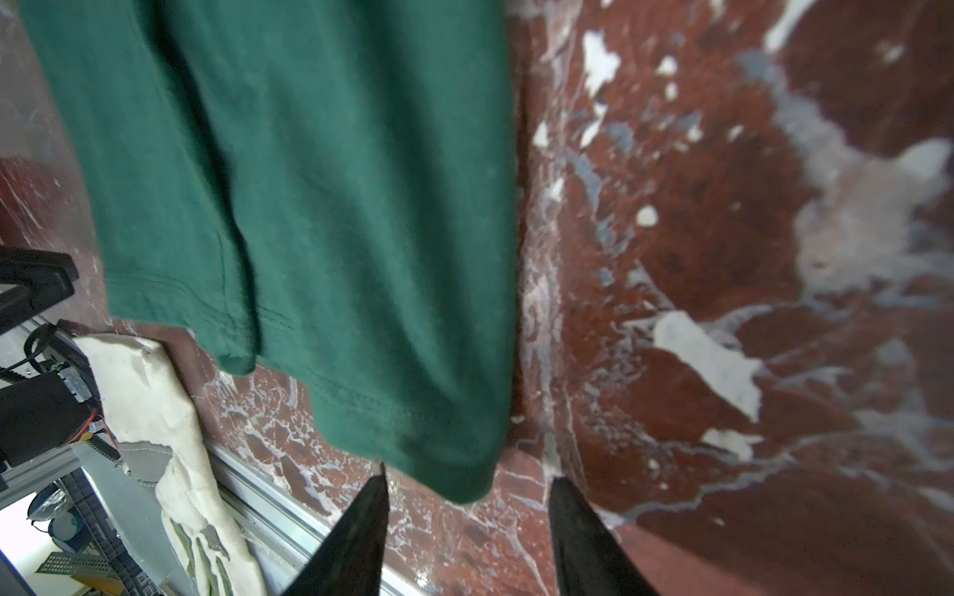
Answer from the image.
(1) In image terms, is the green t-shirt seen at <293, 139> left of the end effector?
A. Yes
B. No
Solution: A
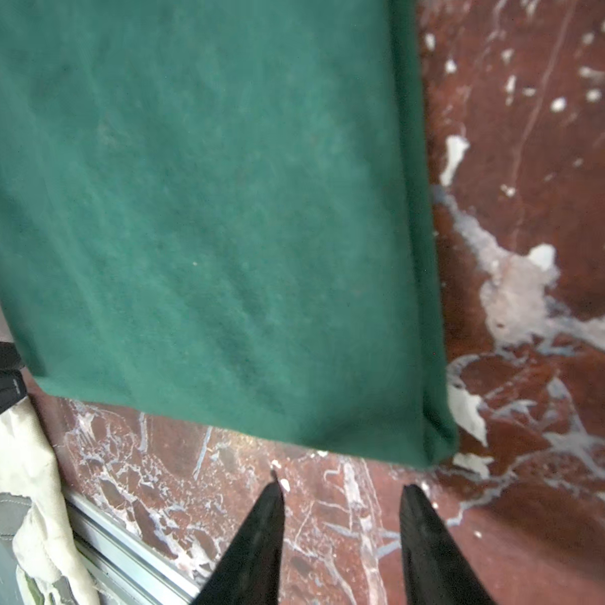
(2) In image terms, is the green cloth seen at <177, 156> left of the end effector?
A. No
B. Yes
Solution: B
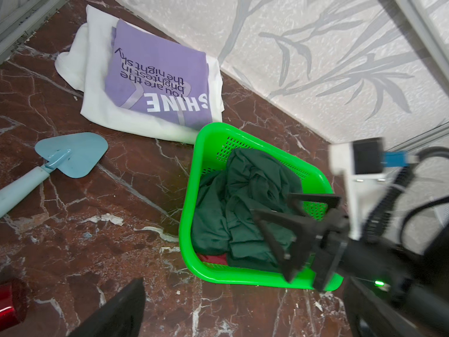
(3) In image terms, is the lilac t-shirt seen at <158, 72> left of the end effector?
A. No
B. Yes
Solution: B
